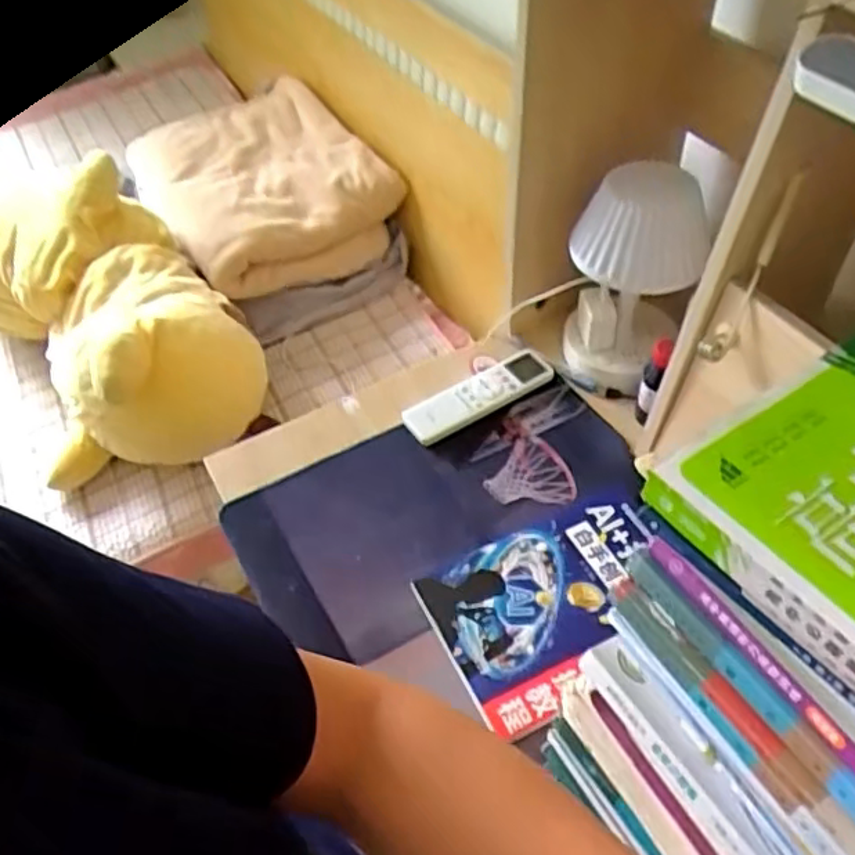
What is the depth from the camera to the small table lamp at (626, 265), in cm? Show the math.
Opposite edges: (674, 164), (579, 383)
Actual size parallel to the image plane ~ 23.9 cm
Size in pixels = sqrt((674 - 579)**2 + (383 - 164)**2) = 239 px
Focal length ~ 780 px
Distance from the camera = focal length * actual size / size in pixels = 780 * 23.9 / 239 = 78.0 cm
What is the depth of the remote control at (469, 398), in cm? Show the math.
Opposite edges: (409, 431), (545, 362)
Actual size parallel to the image plane ~ 16.2 cm
Size in pixels = sqrt((545 - 409)**2 + (431 - 362)**2) = 153 px
Distance from the camera = focal length * actual size / size in pixels = 780 * 16.2 / 153 = 82.6 cm
